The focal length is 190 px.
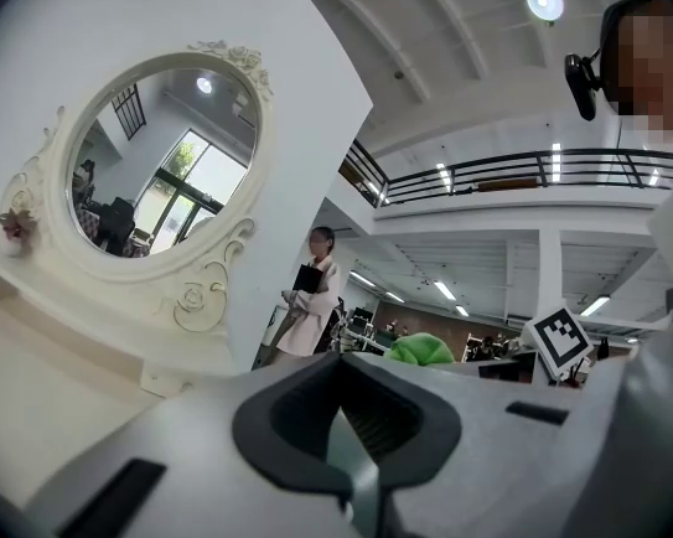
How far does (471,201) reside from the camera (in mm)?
1857

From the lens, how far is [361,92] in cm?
67.4

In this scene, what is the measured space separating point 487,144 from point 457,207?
2.840 meters

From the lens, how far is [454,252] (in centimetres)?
291.5

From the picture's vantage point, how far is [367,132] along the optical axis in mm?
4443

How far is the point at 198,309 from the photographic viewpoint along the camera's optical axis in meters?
0.367

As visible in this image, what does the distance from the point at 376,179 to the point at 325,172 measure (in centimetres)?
311.4

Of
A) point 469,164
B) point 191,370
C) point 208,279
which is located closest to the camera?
point 191,370

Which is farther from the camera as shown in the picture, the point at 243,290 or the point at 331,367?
the point at 243,290

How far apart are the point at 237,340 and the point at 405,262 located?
3.969m

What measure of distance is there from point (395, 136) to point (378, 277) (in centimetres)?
364.8

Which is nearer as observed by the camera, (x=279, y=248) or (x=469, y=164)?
(x=279, y=248)

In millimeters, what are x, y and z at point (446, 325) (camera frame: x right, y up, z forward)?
(3470, -1809, 5259)

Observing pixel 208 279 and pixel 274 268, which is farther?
pixel 274 268

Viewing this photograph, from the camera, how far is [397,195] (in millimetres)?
3123

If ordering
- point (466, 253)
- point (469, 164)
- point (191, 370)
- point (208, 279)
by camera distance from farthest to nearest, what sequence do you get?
point (466, 253) > point (469, 164) > point (208, 279) > point (191, 370)

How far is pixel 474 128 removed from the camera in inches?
109.06

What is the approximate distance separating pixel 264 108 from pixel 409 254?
3772 mm

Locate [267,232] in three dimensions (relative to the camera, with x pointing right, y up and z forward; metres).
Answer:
(-0.189, 0.099, 0.485)

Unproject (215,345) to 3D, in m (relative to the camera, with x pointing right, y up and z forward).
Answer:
(-0.300, -0.190, 0.399)

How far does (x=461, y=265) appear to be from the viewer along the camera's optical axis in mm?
3218

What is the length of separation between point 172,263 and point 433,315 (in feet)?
20.695

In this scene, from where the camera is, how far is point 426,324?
17.635 ft
